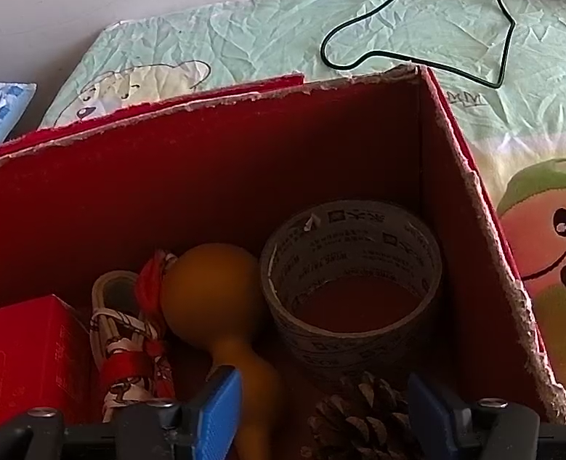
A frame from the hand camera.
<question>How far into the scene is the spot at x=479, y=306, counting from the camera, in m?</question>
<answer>0.177m</answer>
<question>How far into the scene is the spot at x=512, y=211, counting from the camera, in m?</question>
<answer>0.245m</answer>
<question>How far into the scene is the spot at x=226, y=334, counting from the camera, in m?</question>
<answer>0.260m</answer>
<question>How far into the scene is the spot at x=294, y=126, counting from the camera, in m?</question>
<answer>0.239m</answer>
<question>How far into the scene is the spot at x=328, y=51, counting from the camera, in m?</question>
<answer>0.488m</answer>
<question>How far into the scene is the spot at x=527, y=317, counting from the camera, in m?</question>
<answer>0.133m</answer>
